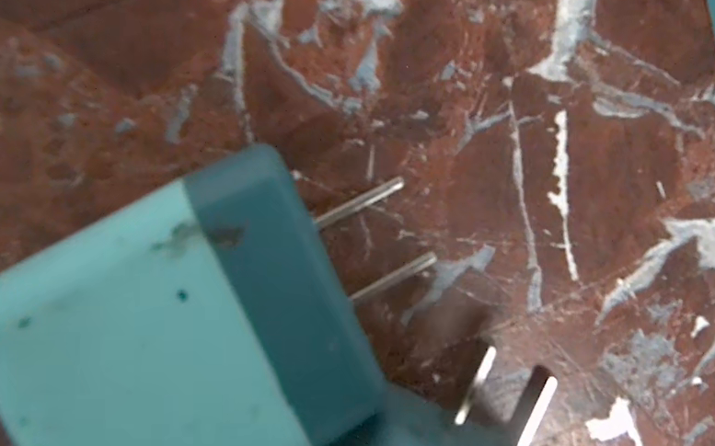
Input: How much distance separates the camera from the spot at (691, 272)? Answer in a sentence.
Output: The camera is 12.9 cm from the spot at (691, 272).
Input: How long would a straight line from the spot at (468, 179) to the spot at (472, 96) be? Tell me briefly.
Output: Estimated: 1.5 cm.
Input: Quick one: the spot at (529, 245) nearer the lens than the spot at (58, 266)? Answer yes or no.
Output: No
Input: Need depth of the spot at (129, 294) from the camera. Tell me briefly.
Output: Roughly 8.4 cm from the viewpoint.
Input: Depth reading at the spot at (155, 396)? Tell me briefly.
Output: 8.6 cm.
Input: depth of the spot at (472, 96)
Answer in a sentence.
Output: The depth is 11.5 cm.
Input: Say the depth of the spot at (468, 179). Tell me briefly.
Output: Around 11.7 cm.
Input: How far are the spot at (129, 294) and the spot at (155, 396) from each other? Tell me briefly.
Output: Best guess: 1.3 cm.
